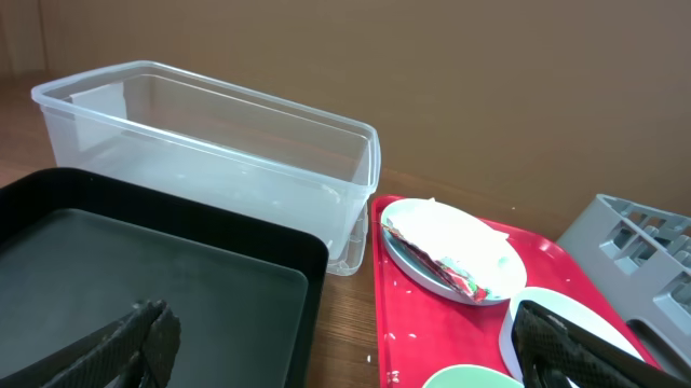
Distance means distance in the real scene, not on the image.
**How far are the spot at column 385, row 176 and the spot at column 145, row 160 from each other?**
Somewhere around 37.1 cm.

**Looking at this photo, what's the depth of the spot at column 145, row 160?**
It's roughly 32.5 cm from the lens.

**ok so the spot at column 530, row 267 and the spot at column 622, row 109, which one is further away from the camera in this shot**
The spot at column 622, row 109, it's more distant.

**Estimate depth: the spot at column 385, row 176.**
Roughly 59.5 cm from the viewpoint.

**Pick the nearer of the spot at column 612, row 189 and the spot at column 650, row 209.**
The spot at column 650, row 209 is nearer the lens.

**what is distance of the spot at column 570, row 105 to the camera**
About 56.2 cm from the camera.

